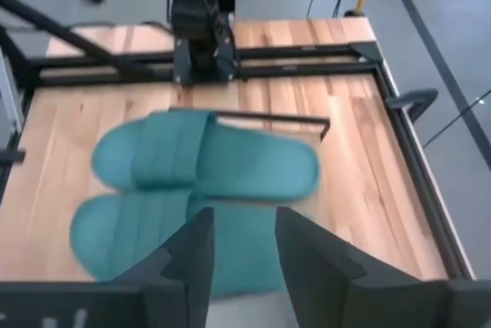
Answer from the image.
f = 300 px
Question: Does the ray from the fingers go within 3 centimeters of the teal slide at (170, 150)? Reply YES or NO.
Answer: NO

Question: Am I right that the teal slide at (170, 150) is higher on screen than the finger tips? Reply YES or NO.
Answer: YES

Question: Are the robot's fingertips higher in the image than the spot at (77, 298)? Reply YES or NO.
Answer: YES

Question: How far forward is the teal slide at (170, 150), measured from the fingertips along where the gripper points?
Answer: approx. 19.8 centimeters

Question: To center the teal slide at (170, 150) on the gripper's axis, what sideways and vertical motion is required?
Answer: 6.4 centimeters to the left, 3.8 centimeters down

